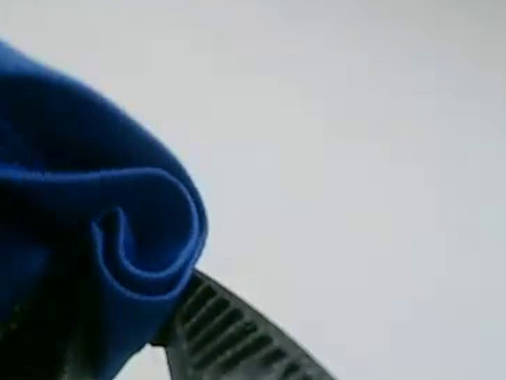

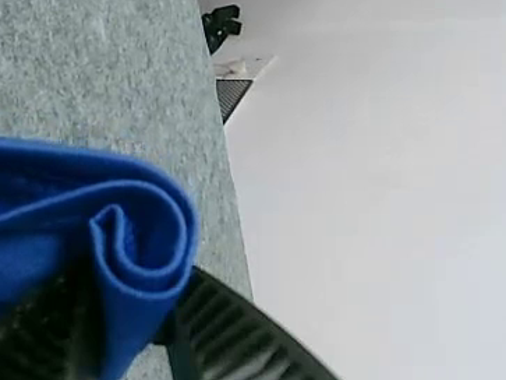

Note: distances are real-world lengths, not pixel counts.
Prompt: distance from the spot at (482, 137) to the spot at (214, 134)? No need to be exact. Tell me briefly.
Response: Around 732 millimetres.

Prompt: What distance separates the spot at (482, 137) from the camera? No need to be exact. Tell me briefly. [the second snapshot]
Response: It's 1056 millimetres away.

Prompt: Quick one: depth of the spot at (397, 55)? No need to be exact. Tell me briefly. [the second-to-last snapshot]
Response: Roughly 494 millimetres.

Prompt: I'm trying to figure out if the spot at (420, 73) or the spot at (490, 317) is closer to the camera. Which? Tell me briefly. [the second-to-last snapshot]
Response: I'd say the spot at (490, 317).

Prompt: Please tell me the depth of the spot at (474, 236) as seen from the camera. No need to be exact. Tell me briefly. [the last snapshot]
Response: Close to 864 millimetres.

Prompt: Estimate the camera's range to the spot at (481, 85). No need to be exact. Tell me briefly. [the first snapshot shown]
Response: I'd estimate 468 millimetres.

